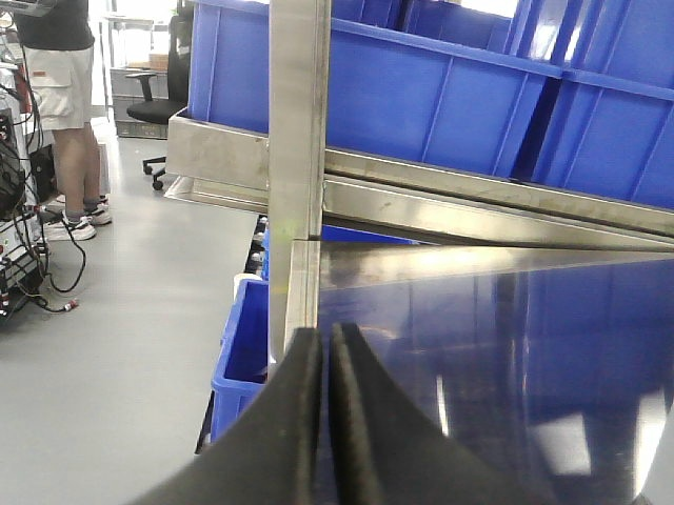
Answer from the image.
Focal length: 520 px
<question>Which would the camera see as farther away: the person at (59, 74) or point (432, 360)?</question>
<answer>the person at (59, 74)</answer>
<question>If you stretched a string from point (36, 262) straight to the person at (59, 74), how long would it be?</question>
<answer>2.8 ft</answer>
<question>What is the distance between the camera and point (55, 348)?</question>
<answer>5.7 ft</answer>
<question>Taking 0.6 ft as the threshold, is point (593, 425) beyond it from the camera?</question>
<answer>yes</answer>
